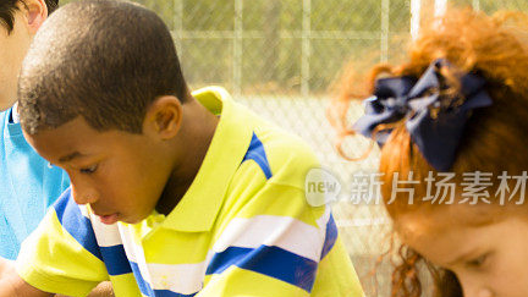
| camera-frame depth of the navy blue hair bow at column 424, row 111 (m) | 1.40 |
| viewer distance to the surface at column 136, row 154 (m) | 1.63 |
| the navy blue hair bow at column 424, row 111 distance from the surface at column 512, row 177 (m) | 0.11 |
